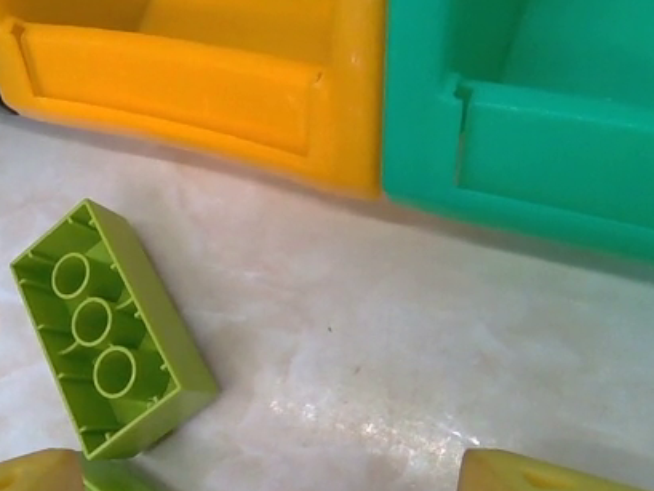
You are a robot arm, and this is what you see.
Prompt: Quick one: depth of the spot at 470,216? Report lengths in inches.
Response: 5.0 inches or so.

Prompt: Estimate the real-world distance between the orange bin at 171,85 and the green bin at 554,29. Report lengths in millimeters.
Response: Close to 96 millimeters.

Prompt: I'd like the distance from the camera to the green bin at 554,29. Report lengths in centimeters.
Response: I'd estimate 16.1 centimeters.

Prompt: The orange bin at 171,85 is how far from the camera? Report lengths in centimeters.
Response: About 15.0 centimeters from the camera.

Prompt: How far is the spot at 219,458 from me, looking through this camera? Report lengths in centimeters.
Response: Maybe 16.3 centimeters.

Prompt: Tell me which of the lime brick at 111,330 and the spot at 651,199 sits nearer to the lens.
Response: That's the spot at 651,199.

